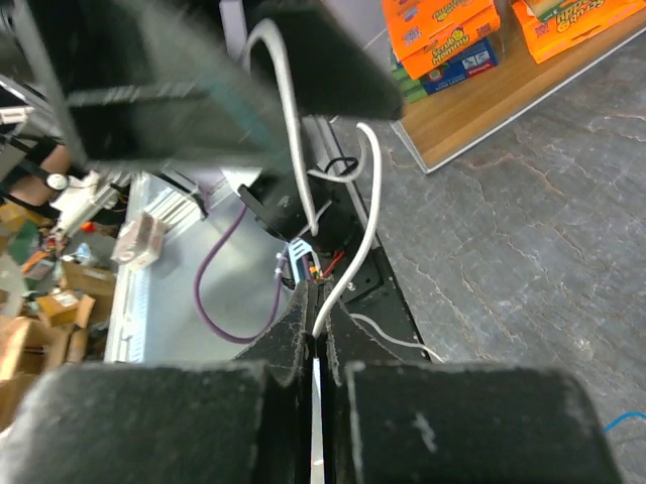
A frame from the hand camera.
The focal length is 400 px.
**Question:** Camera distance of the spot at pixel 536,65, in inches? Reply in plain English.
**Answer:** Along the camera's viewing axis, the spot at pixel 536,65 is 17.3 inches out.

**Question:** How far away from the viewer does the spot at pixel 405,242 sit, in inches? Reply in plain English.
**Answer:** In this image, the depth of the spot at pixel 405,242 is roughly 18.0 inches.

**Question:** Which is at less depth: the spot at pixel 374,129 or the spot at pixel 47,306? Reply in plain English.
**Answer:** In the comparison between the spot at pixel 374,129 and the spot at pixel 47,306, the closer to the camera is the spot at pixel 374,129.

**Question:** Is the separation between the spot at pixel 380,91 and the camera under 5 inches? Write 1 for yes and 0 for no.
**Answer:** 0

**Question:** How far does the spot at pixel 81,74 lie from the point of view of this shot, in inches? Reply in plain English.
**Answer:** In camera coordinates, the spot at pixel 81,74 has a depth of 4.9 inches.

